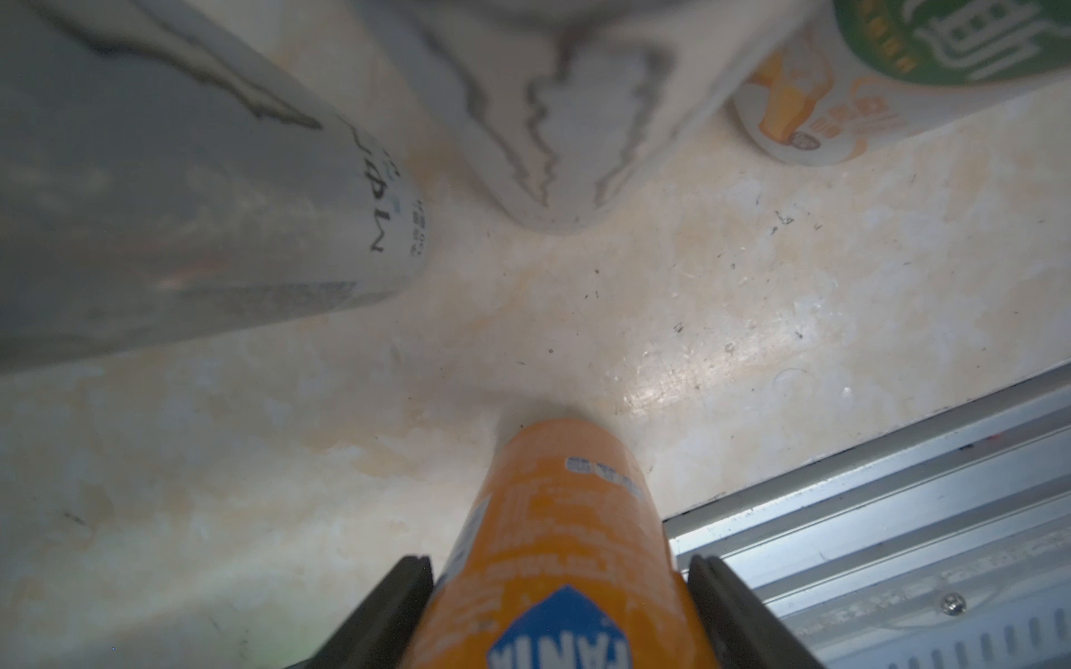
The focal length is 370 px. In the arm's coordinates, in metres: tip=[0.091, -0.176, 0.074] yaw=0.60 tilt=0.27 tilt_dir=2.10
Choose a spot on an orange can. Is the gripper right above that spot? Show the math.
Orange can: pixel (559, 588)
Where the gripper would land: (544, 443)
Offset right in the picture ≈ 0.002 m
Offset up in the picture ≈ 0.017 m, after correcting for the viewing angle (in raw pixels, the point is below the landing spot)
Picture right, in the arm's axes = (cos(yaw), sin(yaw)) = (cos(0.60), sin(0.60)) = (0.825, 0.565)
Picture up, in the arm's axes = (-sin(yaw), cos(yaw)) = (-0.565, 0.825)
Move = offset right * picture right + offset up * picture up = 0.002 * (0.825, 0.565) + 0.017 * (-0.565, 0.825) = (-0.008, 0.015) m
Target = tip + move = (0.091, -0.176) + (-0.008, 0.015) = (0.083, -0.161) m
Distance to move = sqrt((-0.008)^2 + 0.015^2) = 0.017 m
Lined up (within 0.02 m)? 0.017 < 0.02, so yes
